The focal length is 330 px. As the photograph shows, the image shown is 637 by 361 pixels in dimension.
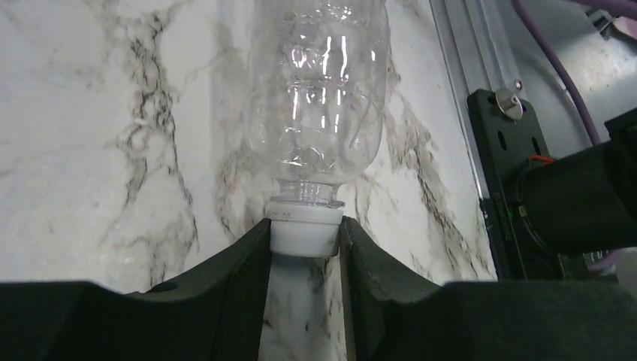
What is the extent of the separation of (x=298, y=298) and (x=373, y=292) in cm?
8.8

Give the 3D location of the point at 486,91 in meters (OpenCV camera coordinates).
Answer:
(0.130, -0.073, 0.254)

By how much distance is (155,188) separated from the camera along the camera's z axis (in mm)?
140

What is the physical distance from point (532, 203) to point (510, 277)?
51 millimetres

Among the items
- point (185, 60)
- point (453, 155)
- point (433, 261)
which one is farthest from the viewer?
point (453, 155)

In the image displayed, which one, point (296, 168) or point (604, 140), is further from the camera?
point (604, 140)

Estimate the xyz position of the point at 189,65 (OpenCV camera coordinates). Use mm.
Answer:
(-67, -61, 166)

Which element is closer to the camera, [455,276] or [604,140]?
[455,276]

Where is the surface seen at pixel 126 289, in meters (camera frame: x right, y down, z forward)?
(-0.075, 0.040, 0.124)

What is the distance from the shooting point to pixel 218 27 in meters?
0.18

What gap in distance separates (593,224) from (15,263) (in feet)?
0.91

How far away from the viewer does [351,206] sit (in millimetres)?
178

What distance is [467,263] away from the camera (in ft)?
0.65

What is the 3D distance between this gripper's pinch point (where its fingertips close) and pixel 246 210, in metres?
0.03

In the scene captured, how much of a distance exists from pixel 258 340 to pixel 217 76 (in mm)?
130

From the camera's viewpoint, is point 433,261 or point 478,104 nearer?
point 433,261

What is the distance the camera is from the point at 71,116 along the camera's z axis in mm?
135

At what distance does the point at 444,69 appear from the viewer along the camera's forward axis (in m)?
0.26

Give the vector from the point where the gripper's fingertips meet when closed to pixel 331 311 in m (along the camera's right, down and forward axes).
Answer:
(0.012, 0.042, 0.005)

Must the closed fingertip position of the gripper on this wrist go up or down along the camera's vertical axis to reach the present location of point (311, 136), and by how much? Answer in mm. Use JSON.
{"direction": "up", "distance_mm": 38}

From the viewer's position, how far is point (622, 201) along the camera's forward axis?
0.18 m

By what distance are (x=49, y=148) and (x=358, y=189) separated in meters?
0.14

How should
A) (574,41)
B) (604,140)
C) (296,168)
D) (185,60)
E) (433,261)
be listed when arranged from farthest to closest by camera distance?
(574,41) → (604,140) → (433,261) → (185,60) → (296,168)

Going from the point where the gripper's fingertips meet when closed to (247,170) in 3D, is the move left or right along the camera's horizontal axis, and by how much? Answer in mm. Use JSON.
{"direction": "left", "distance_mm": 29}

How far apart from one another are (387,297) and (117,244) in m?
0.11

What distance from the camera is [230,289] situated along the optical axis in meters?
0.07

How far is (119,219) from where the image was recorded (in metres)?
0.13
